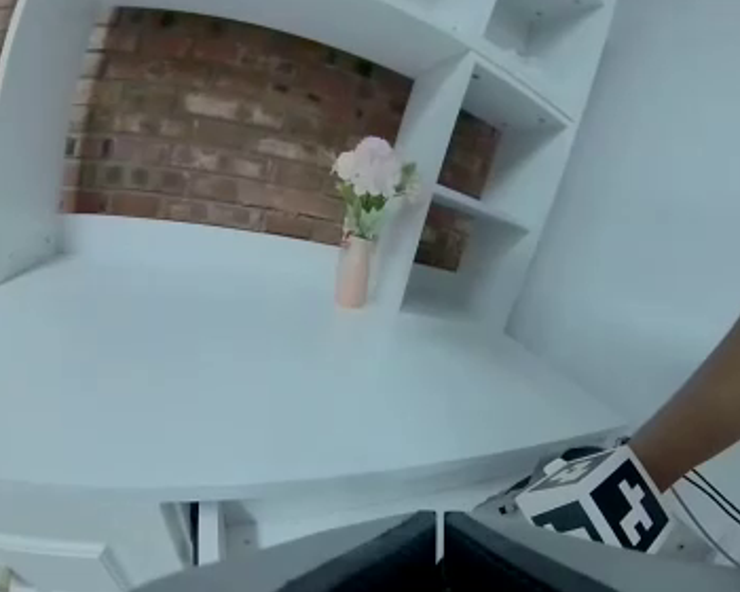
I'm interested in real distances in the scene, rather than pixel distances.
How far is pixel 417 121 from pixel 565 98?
0.32 meters

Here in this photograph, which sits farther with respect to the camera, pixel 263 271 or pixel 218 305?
pixel 263 271

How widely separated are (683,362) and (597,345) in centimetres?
25.0

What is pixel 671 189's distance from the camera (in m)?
0.60

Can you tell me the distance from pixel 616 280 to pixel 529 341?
361 millimetres

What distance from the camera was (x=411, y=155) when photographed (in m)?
0.62

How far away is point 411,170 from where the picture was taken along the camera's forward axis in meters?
0.53

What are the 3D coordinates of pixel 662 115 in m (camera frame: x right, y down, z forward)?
(0.771, -0.560, 0.634)

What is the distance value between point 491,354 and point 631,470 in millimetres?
400

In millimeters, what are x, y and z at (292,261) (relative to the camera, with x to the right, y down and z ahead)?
(-176, -81, 747)

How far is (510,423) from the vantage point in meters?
0.34

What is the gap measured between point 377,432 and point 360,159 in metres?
0.40

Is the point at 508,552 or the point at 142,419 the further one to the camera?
the point at 142,419

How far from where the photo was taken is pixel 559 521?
5.72 inches

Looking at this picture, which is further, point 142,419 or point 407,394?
point 407,394

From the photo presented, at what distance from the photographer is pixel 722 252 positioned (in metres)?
0.47

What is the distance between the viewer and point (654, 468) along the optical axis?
16.4cm

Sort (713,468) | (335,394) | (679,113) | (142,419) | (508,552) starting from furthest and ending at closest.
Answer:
(679,113) → (713,468) → (335,394) → (142,419) → (508,552)

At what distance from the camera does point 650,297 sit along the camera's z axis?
0.62m

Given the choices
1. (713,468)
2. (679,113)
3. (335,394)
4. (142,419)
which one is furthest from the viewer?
(679,113)

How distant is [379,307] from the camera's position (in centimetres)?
63.3

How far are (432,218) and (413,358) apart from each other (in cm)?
54.7

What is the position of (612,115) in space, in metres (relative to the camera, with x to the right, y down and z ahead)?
(0.721, -0.616, 0.796)
